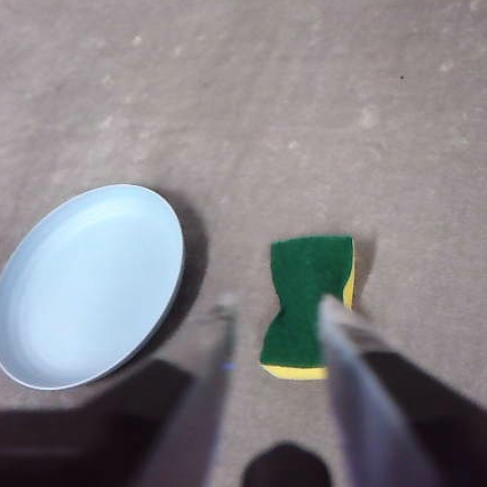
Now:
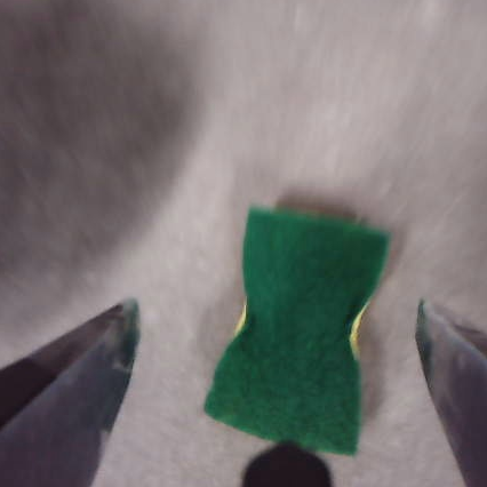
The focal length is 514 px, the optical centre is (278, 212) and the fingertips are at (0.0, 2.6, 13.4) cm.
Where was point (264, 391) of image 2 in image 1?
[293, 341]
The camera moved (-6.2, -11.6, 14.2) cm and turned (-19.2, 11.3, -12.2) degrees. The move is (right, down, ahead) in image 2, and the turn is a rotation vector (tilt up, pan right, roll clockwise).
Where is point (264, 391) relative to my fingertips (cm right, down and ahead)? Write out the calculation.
Match in image 1: (293, 341)
Lens distortion: small
Without the rotation = (293, 341) rotated by (19.2, -11.3, 12.2) degrees = (182, 157)
Disparity in y = 157 − 391 = -234 px
Pixels from centre = 157 − 212 = -55 px
Depth = (focal length × move down − pixels from centre × move ahead) / disparity = (514 × (-11.6) − (-55) × 14.2) / (-234) = (-5962.4 − (-781)) / (-234) = -5181.4 / (-234) = 22.1 cm
Right of the camera = (x − centre x) × depth / focal length = (264 − 278) × 22.1 / 514 = -0.6 cm
Down from the camera = (y − centre y) × depth / focal length = (391 − 212) × 22.1 / 514 = 7.7 cm
From the fingertips = (right, down, depth) − fingertips = (-0.6, 7.7, 22.1) − (0.0, 2.6, 13.4) = (-0.6, 5.1, 8.7) cm
Between the fingers? no
